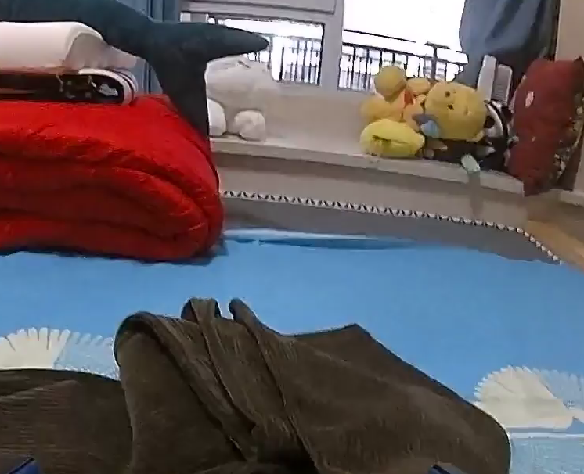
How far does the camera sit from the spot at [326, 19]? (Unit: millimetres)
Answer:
approximately 2318 millimetres
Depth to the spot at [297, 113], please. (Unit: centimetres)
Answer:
approximately 170.7 centimetres
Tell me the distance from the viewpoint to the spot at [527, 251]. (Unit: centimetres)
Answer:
approximately 135.2 centimetres
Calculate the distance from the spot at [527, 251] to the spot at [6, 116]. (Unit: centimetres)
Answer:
approximately 117.2 centimetres
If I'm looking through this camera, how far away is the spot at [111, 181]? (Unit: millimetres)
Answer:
approximately 920 millimetres
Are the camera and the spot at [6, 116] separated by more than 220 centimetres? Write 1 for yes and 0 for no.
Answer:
0
